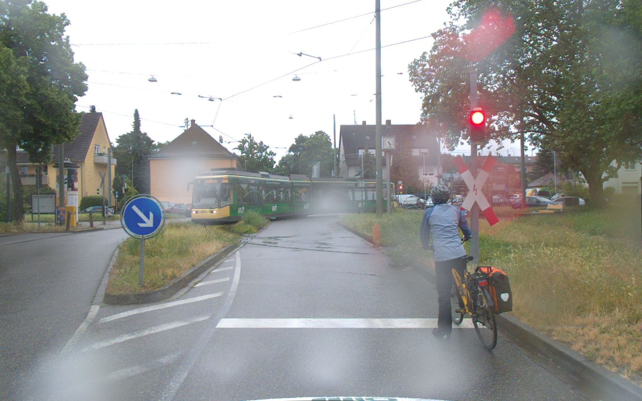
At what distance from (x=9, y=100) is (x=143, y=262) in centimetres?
1940

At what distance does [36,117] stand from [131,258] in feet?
64.9

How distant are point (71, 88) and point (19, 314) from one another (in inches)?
1009

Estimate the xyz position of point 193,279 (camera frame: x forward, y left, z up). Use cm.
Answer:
(866, 213, -125)

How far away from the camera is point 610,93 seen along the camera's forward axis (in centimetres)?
2339

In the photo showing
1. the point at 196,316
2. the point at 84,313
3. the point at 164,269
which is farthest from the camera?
the point at 164,269

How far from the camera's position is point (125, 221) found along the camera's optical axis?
8529 millimetres

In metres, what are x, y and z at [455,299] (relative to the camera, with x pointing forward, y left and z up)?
(6.08, -1.46, -1.10)

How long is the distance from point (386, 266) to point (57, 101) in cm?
2229

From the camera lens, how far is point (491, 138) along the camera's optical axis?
38351 millimetres

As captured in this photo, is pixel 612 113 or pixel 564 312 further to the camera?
pixel 612 113

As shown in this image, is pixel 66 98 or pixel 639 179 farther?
pixel 639 179

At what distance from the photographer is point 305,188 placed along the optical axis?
45.6 m

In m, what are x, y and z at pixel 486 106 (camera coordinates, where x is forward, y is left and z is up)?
(33.01, -9.76, 5.31)

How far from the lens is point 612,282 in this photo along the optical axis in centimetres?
699

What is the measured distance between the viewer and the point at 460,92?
32294 mm

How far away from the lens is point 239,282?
8.86 meters

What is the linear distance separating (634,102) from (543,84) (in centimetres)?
617

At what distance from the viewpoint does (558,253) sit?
8850 millimetres

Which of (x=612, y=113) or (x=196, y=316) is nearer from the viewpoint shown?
(x=196, y=316)

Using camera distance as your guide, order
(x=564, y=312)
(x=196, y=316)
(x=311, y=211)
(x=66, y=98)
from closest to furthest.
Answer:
(x=564, y=312) < (x=196, y=316) < (x=66, y=98) < (x=311, y=211)

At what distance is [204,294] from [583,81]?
28.2 m

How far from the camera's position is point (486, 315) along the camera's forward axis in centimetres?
555
